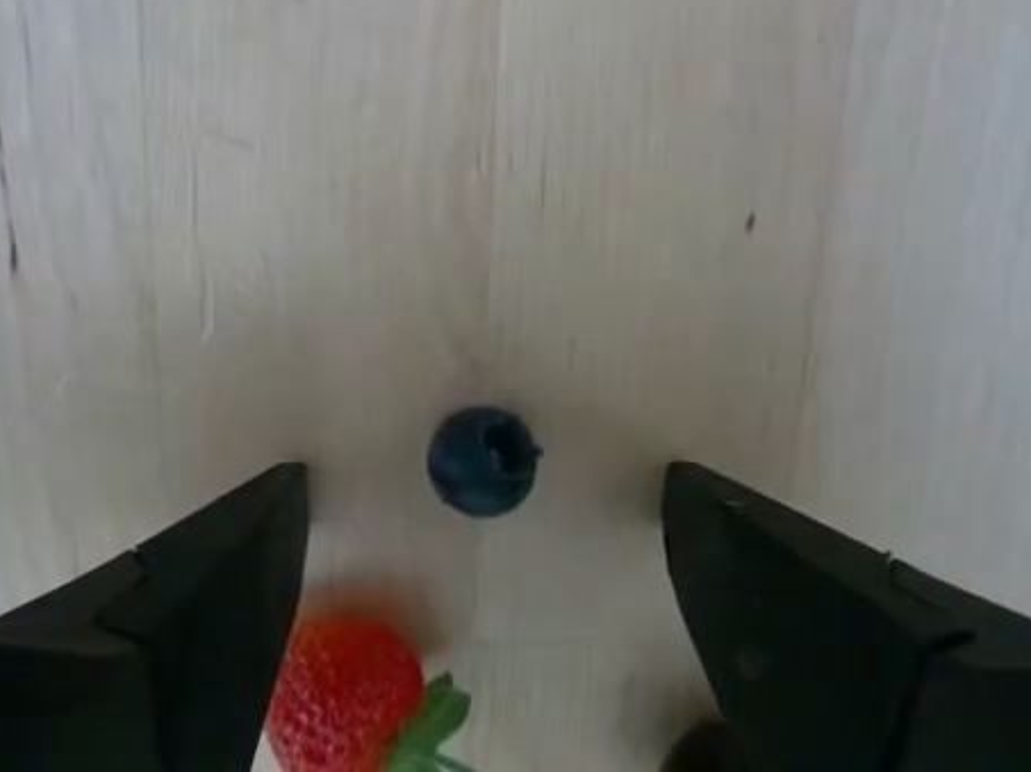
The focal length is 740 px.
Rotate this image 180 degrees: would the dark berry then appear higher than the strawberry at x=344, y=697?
No.

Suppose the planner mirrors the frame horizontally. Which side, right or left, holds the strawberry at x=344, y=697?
Right.

